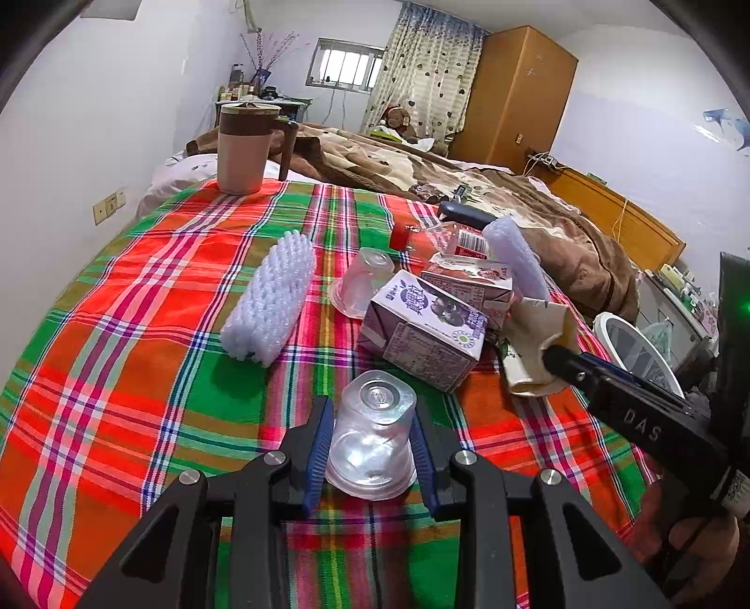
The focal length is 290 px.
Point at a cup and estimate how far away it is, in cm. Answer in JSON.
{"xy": [371, 269], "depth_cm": 18.8}
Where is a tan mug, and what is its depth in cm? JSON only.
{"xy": [246, 123], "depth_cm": 28.2}
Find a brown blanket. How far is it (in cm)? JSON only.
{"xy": [587, 263], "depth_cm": 81.0}
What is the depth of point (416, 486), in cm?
12.0
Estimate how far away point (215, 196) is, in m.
0.335
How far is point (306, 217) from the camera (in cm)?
32.4
